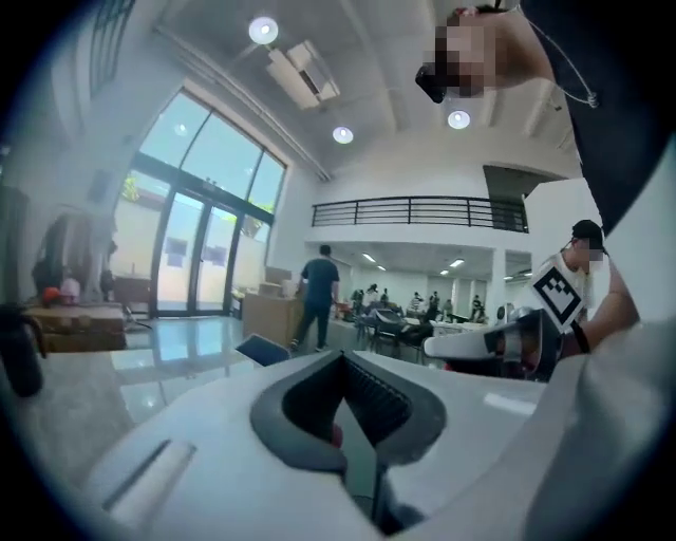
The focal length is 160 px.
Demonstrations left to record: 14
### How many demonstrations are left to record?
There are 14 demonstrations left to record.

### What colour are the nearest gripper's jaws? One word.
Black

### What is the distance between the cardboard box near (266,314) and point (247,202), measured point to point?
8.4 feet

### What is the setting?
It is a large, bright indoor hall with white walls, tall glass doors and a railed upper level.

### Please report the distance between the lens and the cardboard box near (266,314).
About 7.2 feet from the camera.

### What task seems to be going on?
Handling something with hand-held grippers

